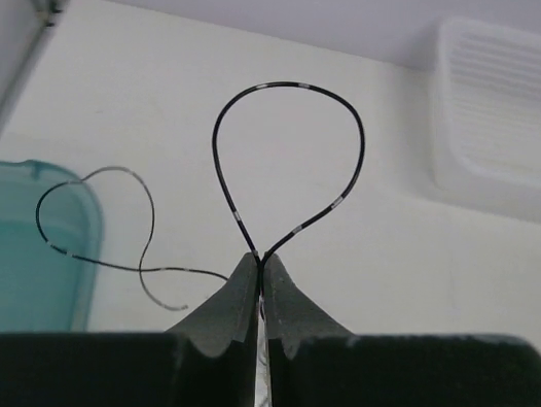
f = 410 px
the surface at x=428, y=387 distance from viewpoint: 0.029 metres
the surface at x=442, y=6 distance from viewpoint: 0.583 metres
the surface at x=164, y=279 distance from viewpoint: 0.459 metres
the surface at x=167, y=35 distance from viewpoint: 0.639 metres
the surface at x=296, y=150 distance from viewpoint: 0.573 metres
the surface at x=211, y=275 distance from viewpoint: 0.470 metres
